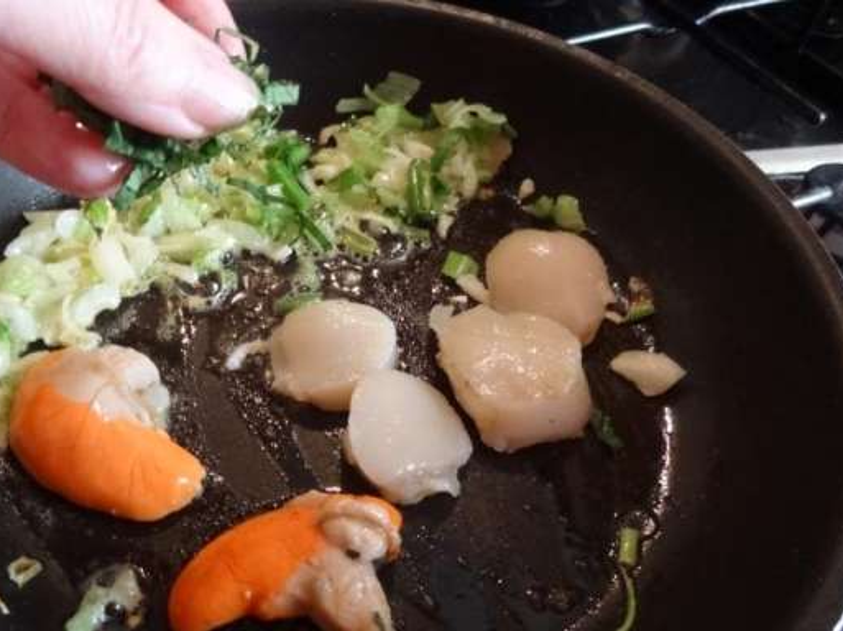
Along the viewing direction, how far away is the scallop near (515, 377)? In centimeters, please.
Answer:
39.6 centimeters
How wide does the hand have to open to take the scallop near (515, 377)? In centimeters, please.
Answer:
4.4 centimeters
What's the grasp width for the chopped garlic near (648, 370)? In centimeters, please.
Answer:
1.1 centimeters
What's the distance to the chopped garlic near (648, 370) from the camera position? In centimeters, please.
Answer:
40.9 centimeters
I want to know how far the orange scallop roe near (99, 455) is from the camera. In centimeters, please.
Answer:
37.2 centimeters
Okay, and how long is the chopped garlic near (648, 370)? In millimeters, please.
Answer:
19 millimeters
